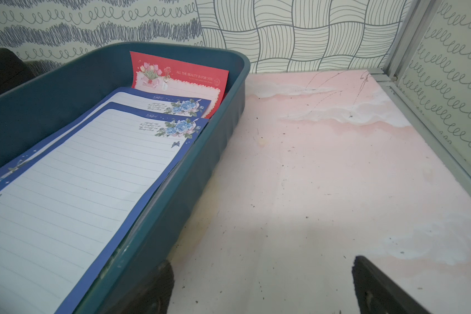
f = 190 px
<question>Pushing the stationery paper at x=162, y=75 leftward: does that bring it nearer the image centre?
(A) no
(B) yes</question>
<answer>(A)</answer>
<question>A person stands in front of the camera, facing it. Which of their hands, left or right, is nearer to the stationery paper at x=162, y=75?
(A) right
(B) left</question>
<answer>(A)</answer>
